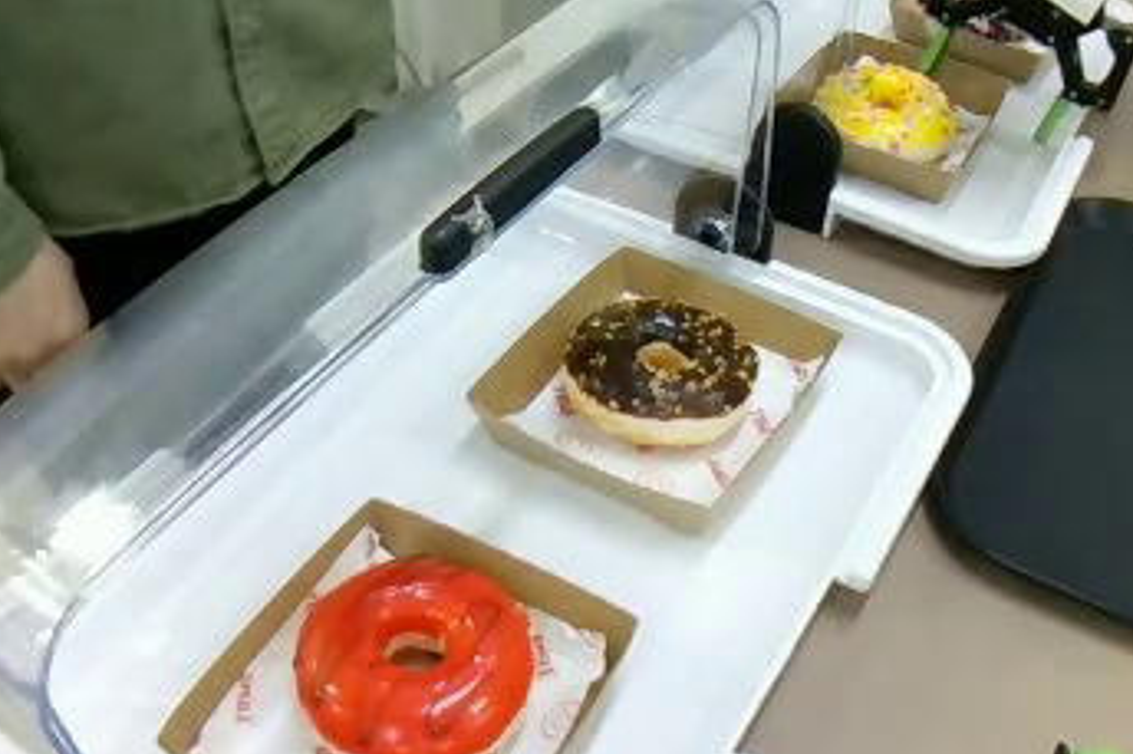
the dark sprinkled donut at 643,353 observed depth:
574 millimeters
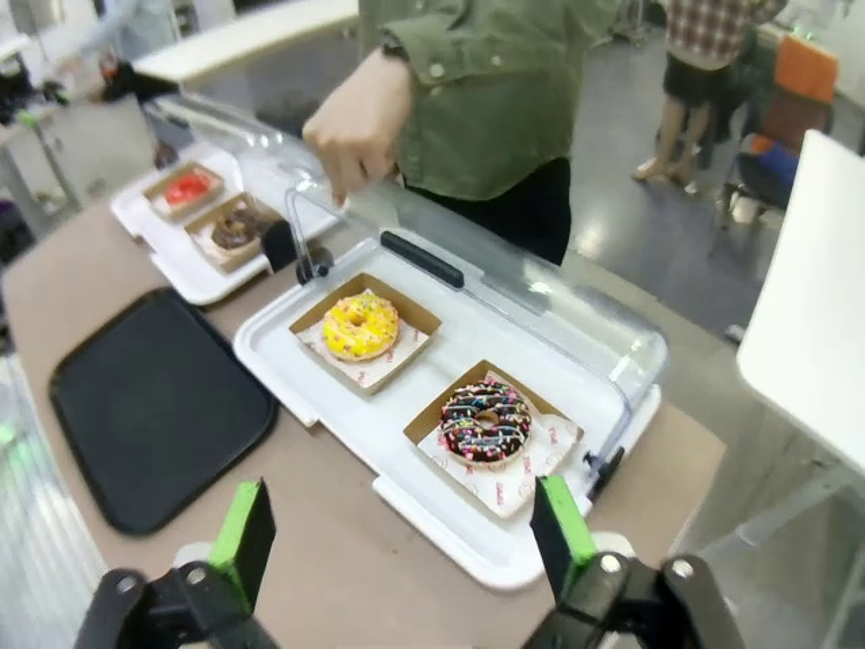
the yellow donut at 361,327 observed depth:
569 millimeters
